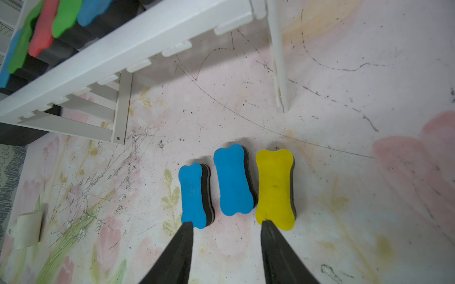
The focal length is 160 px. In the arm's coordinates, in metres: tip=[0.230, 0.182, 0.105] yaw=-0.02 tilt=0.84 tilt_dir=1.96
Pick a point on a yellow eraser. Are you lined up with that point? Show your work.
Yellow eraser: pixel (274, 189)
Going straight down, the gripper lands at: (255, 214)
Error right in the picture ~ 0.020 m
Error up in the picture ~ 0.021 m
Picture right, in the arm's axes = (cos(yaw), sin(yaw)) = (cos(-0.02), sin(-0.02)) = (1.000, -0.020)
Picture up, in the arm's axes = (-sin(yaw), cos(yaw)) = (0.020, 1.000)
Move = error right * picture right + error up * picture up = 0.020 * (1.000, -0.020) + 0.021 * (0.020, 1.000) = (0.020, 0.021) m
New position = tip + move = (0.230, 0.182) + (0.020, 0.021) = (0.250, 0.203) m
Length of the move = sqrt(0.020**2 + 0.021**2) = 0.029 m
Lined up (within 0.02 m)? 0.029 >= 0.02, so no
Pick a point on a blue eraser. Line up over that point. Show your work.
Blue eraser: pixel (194, 194)
Going straight down, the gripper lands at: (255, 214)
Error right in the picture ~ -0.074 m
Error up in the picture ~ 0.017 m
Picture right, in the arm's axes = (cos(yaw), sin(yaw)) = (cos(-0.02), sin(-0.02)) = (1.000, -0.020)
Picture up, in the arm's axes = (-sin(yaw), cos(yaw)) = (0.020, 1.000)
Move = error right * picture right + error up * picture up = -0.074 * (1.000, -0.020) + 0.017 * (0.020, 1.000) = (-0.074, 0.018) m
New position = tip + move = (0.230, 0.182) + (-0.074, 0.018) = (0.156, 0.200) m
Length of the move = sqrt((-0.074)**2 + 0.018**2) = 0.076 m
Lined up to begin with (within 0.02 m)? 0.076 >= 0.02, so no
